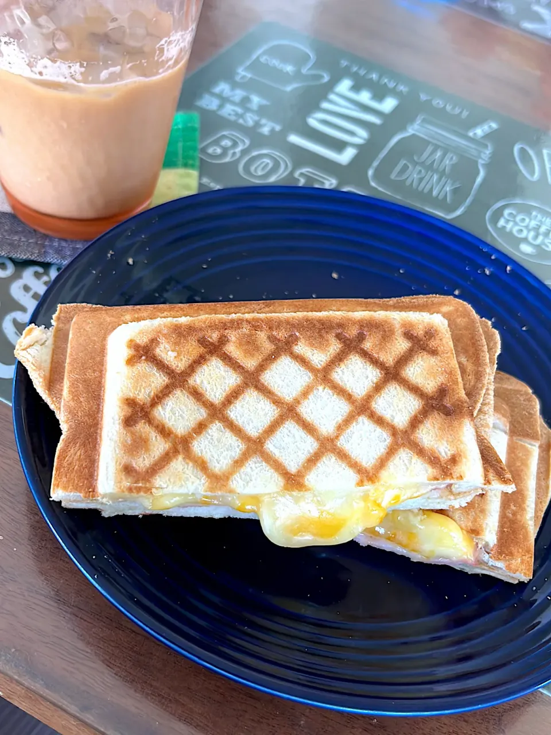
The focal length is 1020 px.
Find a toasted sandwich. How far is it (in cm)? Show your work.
Pixel: (104, 321)
Endpoints: (19, 347), (493, 358)
Apparent size = sqrt((493 - 19)^2 + (358 - 347)^2) = 474 px
Physical size: about 13.5 cm
Depth = focal length * physical size / apparent size = 1020 * 13.5 / 474 = 29.1 cm
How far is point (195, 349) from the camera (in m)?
0.28
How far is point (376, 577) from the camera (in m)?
0.27
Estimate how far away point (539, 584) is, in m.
0.27
